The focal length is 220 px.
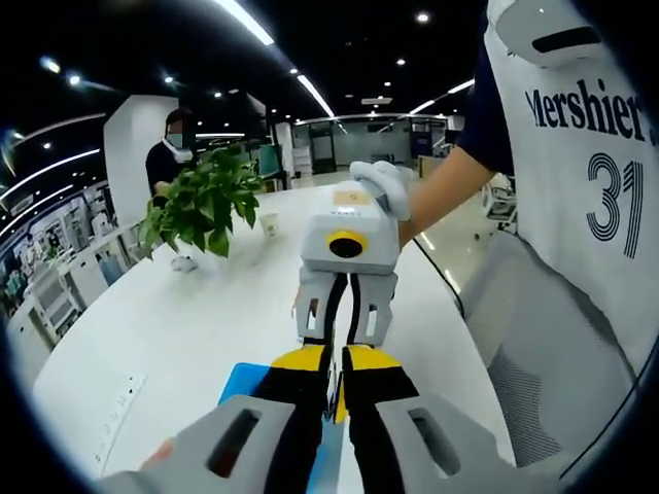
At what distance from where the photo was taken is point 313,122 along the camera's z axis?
17.668 ft

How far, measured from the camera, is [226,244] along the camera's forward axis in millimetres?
504

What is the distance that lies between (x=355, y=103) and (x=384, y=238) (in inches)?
240.86

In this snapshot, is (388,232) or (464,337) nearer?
(388,232)

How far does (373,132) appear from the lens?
17.599 ft

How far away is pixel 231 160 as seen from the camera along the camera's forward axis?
0.52 m

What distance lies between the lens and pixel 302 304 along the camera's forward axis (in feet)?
0.59

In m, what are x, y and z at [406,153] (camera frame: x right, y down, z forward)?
(2.052, -2.581, 5.382)

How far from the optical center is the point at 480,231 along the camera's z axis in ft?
7.78

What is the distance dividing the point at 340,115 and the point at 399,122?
1.66 m

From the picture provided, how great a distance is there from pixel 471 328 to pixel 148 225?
0.78m

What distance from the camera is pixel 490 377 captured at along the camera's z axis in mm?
223

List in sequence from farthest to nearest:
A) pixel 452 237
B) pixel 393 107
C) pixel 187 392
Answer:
pixel 393 107 > pixel 452 237 > pixel 187 392

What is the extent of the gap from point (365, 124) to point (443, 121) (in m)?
2.34

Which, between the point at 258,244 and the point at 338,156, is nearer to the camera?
the point at 258,244

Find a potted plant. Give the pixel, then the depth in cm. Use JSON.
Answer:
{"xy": [207, 201], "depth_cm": 43.5}

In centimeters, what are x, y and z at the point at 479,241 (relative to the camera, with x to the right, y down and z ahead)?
(173.0, -6.2, 212.6)

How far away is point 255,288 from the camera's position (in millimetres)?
492
